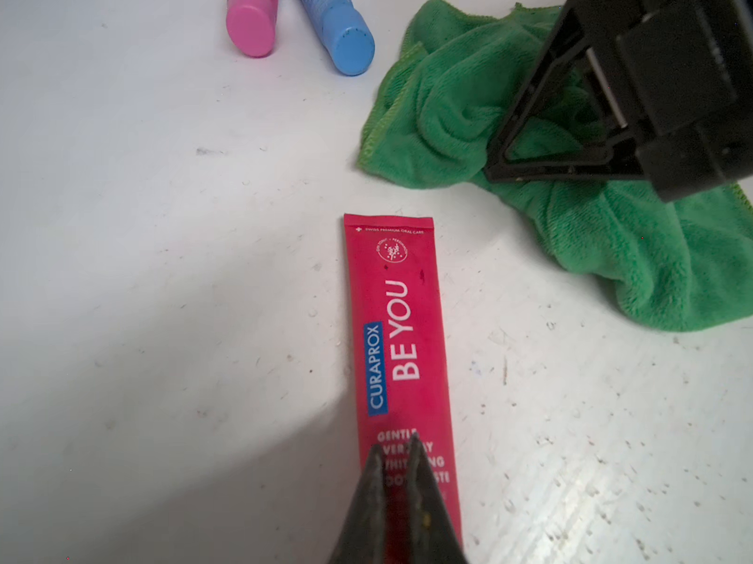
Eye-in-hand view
Is the crumpled green cloth at x=652, y=254 positioned to the left or right of the gripper in this frame?
1. left 2. right

2.

What's the along-axis gap between the gripper tips and the red toothpaste tube at x=398, y=332?
1. 21 mm 2. 37 mm

2.

Going 100 mm along the direction the fingers point: short of the crumpled green cloth at x=652, y=254 still?
1. No 2. Yes

1.

